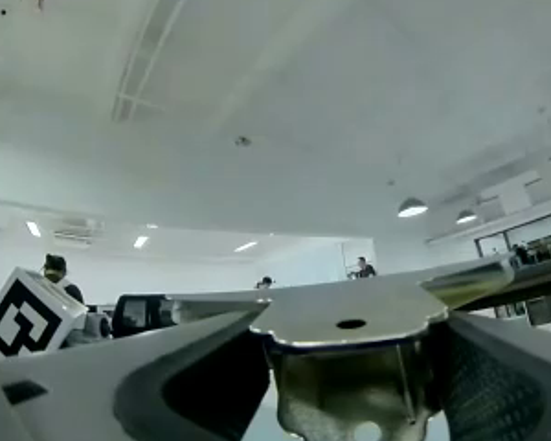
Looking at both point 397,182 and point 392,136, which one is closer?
point 392,136

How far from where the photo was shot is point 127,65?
252.7cm

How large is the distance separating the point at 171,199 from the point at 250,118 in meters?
1.44

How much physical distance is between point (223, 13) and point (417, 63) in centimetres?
219.6

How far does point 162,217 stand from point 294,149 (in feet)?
6.83

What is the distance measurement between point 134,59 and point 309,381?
3229 mm

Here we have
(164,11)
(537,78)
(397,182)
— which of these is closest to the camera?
(164,11)

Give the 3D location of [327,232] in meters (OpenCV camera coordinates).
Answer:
(0.879, 0.217, 4.722)

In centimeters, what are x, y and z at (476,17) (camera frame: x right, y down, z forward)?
(200.0, -212.2, 189.0)

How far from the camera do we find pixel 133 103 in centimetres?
310.3

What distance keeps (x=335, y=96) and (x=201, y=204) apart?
2.23 meters

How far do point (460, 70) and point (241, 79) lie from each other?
2693 millimetres

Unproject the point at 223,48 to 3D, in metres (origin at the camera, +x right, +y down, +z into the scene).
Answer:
(-0.616, -1.707, 2.568)

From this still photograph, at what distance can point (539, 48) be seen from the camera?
6.544ft

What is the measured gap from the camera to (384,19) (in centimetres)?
212.9

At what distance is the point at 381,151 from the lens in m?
4.18

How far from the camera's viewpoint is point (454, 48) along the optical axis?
2300mm

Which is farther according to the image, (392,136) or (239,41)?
(392,136)

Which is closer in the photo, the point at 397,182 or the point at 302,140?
the point at 302,140

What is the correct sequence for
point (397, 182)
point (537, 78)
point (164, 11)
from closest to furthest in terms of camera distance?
1. point (164, 11)
2. point (537, 78)
3. point (397, 182)

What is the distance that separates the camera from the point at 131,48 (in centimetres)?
235.4

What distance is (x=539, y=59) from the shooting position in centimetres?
213.0

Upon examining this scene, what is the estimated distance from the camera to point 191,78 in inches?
114.39
